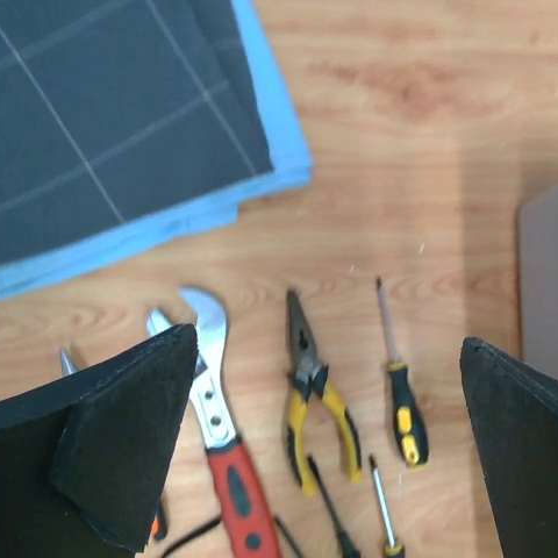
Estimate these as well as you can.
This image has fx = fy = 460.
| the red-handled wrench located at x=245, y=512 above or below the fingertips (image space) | below |
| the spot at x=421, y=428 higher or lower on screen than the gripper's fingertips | lower |
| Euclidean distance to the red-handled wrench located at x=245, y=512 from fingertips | 25.9 centimeters |
